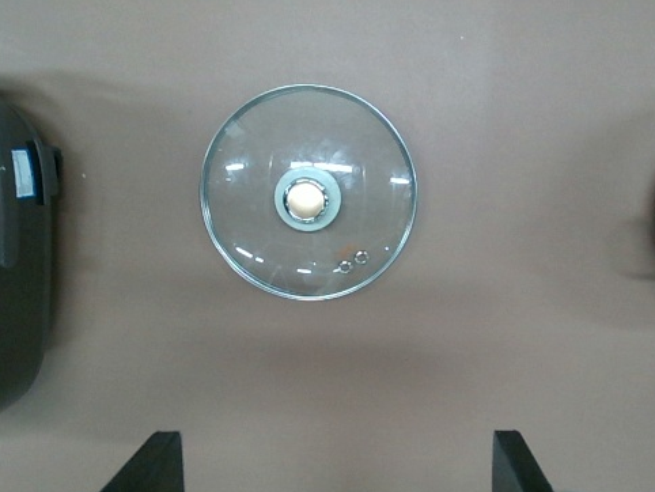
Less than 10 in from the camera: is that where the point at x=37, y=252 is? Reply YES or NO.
NO
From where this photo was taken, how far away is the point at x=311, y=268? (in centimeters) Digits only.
60.7
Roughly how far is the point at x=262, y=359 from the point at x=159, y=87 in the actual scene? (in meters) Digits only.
0.325
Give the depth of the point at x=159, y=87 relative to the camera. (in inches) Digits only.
23.0
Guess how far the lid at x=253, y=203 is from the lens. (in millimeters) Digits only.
599
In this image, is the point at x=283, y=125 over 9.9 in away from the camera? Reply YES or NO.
YES
